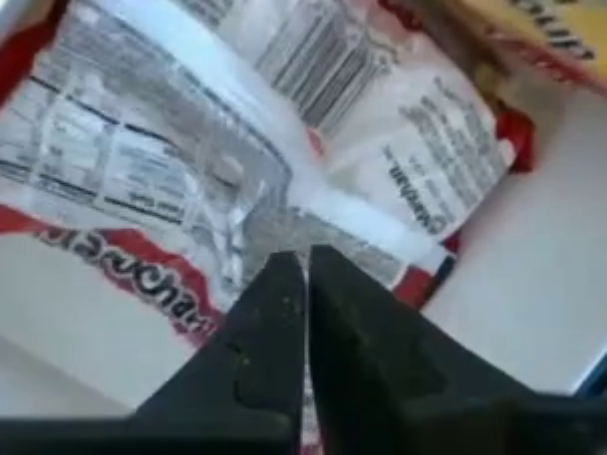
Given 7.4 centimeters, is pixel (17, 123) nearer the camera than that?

No

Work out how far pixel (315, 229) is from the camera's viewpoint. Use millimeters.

152 millimeters

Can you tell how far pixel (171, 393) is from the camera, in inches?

2.5 inches

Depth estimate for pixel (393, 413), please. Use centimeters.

6.3 centimeters

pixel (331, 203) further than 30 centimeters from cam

No

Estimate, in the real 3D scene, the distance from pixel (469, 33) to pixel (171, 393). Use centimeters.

14.7 centimeters

